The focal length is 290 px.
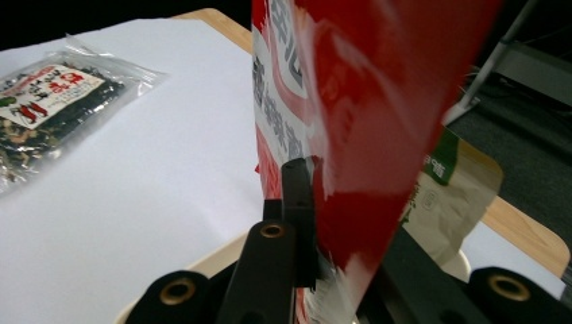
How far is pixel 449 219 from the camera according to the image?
0.651ft

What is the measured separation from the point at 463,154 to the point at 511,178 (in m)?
1.438

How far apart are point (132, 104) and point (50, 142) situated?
0.375 feet

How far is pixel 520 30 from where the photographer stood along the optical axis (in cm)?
121.3

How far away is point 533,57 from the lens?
1244mm

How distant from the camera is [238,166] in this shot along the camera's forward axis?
0.369 m

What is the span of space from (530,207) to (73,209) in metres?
1.529

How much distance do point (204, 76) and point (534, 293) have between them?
0.498 metres

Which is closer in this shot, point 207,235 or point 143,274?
point 143,274

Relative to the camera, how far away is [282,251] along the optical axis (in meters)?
0.065

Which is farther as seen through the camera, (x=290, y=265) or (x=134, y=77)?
(x=134, y=77)

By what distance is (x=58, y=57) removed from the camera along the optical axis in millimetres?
463

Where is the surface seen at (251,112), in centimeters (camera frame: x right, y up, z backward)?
(-5.0, 7.3, -43.6)

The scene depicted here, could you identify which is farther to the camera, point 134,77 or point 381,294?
point 134,77

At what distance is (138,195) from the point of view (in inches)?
13.03

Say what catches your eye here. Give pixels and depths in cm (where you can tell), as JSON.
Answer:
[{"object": "red packet", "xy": [378, 101]}, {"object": "green label", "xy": [445, 162], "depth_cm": 18.5}]

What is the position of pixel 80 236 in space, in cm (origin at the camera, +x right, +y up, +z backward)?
(-20.8, -7.6, -29.4)

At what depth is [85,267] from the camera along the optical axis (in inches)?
10.83
